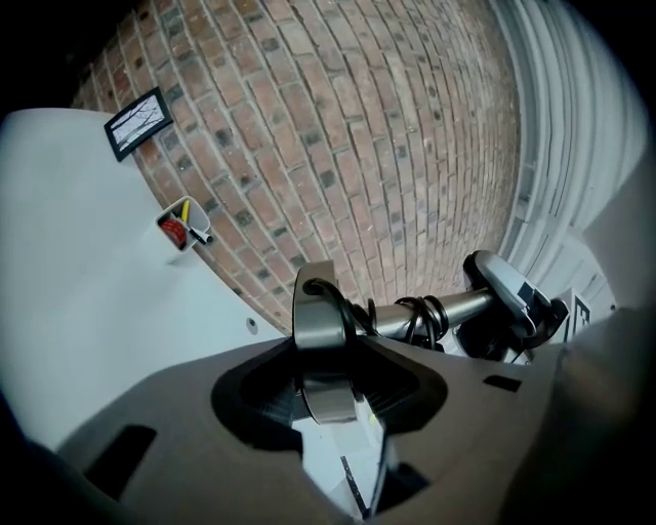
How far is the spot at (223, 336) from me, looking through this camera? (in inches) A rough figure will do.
Somewhere near 13 inches.
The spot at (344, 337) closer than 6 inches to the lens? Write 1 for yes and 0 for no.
1
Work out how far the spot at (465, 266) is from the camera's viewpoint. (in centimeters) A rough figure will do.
It's 16 centimeters away.
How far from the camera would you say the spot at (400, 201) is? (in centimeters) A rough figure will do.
Depth: 46 centimeters.
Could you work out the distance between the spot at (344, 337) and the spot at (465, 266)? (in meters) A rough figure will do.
Around 0.19 meters.
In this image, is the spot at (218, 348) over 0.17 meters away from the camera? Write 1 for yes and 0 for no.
1
